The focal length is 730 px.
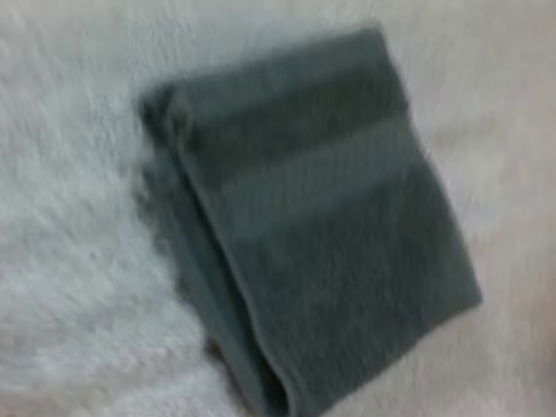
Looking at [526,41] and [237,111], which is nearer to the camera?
[237,111]

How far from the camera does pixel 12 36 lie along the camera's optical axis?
262mm

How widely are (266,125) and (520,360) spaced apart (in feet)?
0.689

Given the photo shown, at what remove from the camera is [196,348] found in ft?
0.908

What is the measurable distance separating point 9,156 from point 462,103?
0.269 m

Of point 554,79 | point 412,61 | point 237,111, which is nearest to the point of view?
point 237,111

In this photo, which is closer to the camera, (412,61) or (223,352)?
(223,352)

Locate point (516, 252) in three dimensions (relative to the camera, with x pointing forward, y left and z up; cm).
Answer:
(43.0, -14.0, -2.6)

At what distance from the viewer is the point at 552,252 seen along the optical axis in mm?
455

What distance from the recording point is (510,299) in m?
0.415

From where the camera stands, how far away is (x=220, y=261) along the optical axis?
0.931 feet

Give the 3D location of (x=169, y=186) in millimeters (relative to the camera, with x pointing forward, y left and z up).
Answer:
(281, 41, 8)

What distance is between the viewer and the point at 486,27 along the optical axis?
0.465 metres

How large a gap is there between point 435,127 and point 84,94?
20.7 centimetres

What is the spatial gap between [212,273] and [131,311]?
0.113 ft

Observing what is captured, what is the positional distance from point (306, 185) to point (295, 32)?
8.4 cm

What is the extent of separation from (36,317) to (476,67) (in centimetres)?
31.0

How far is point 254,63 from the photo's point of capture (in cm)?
31.6

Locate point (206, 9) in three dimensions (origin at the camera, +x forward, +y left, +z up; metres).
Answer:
(0.321, 0.031, 0.085)

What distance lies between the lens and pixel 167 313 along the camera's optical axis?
27.2 centimetres

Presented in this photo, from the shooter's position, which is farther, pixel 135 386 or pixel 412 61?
pixel 412 61

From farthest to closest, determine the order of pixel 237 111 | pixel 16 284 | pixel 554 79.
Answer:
pixel 554 79 > pixel 237 111 > pixel 16 284

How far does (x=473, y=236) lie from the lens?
406 millimetres
